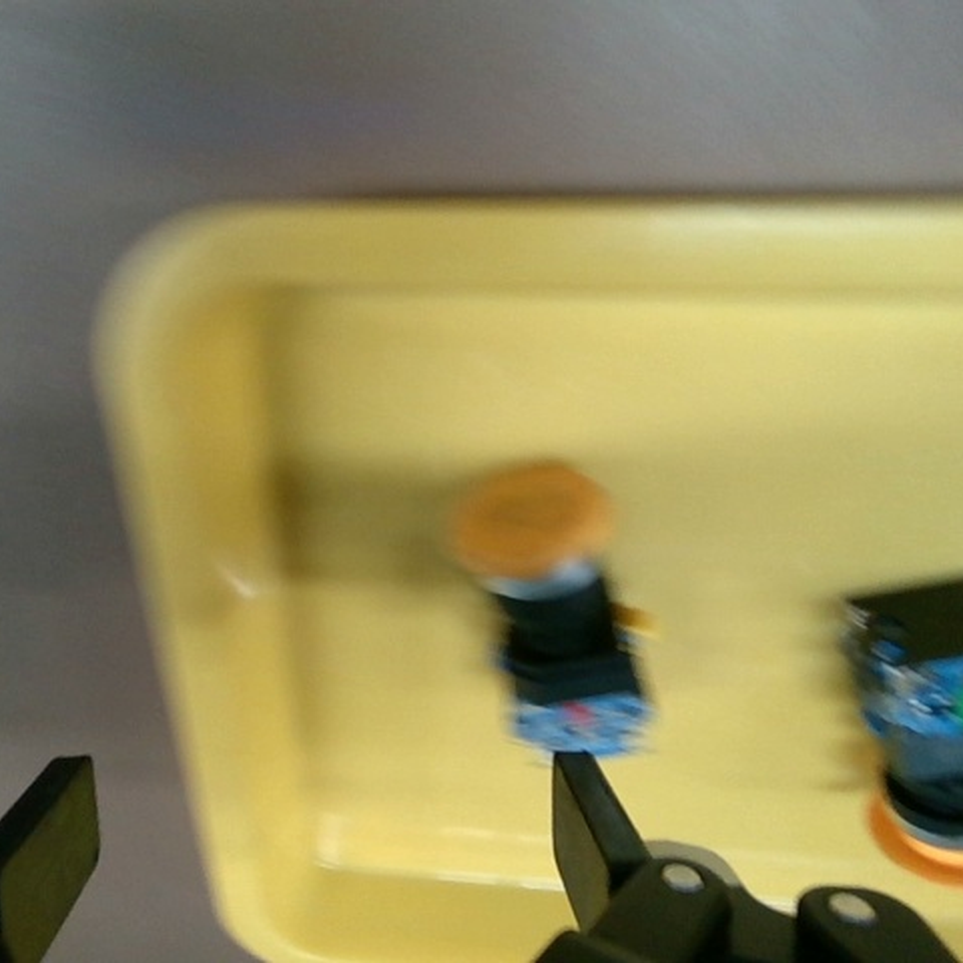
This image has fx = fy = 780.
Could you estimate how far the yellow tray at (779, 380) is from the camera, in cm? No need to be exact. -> ~18 centimeters.
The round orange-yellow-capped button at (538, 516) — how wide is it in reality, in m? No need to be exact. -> ~0.04 meters.
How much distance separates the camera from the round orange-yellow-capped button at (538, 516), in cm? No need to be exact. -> ~19 centimeters.
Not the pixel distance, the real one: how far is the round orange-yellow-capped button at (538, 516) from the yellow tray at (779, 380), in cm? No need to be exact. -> ~6 centimeters.
